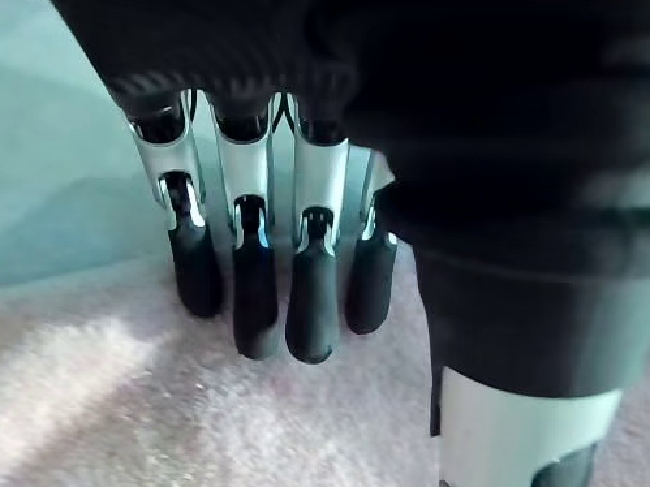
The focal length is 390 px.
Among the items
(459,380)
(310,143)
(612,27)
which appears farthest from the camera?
(310,143)

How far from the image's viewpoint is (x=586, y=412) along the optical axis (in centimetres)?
5.9

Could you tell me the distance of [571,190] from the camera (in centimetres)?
4.8

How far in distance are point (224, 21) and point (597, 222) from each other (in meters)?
0.060

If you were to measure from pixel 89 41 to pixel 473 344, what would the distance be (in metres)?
0.083

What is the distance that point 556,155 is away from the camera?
0.153 feet

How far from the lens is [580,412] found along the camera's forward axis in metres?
0.059

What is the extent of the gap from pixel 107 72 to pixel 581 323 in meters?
0.090

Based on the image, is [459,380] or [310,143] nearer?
[459,380]

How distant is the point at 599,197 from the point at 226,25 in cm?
5.9

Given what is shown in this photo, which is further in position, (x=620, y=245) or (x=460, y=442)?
(x=460, y=442)

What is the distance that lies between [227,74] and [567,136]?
2.28 inches

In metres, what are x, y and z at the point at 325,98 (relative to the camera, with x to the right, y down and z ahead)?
(0.000, -0.027, 0.076)

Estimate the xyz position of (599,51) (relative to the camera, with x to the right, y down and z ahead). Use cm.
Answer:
(3.0, -2.1, 4.5)

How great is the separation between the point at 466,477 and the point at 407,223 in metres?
0.050

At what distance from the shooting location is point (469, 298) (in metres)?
0.060

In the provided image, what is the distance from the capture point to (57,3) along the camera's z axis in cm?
6.5

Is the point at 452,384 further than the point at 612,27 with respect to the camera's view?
Yes

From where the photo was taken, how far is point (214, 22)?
0.064 m

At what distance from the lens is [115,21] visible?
6.7cm

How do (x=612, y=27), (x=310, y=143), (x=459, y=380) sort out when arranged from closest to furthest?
1. (x=612, y=27)
2. (x=459, y=380)
3. (x=310, y=143)

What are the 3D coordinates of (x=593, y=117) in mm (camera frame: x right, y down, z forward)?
(30, -14, 45)

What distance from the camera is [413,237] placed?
0.061 metres
